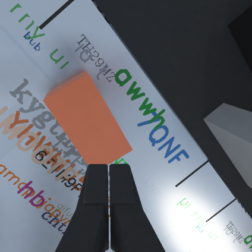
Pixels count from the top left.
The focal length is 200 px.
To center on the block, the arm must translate left.
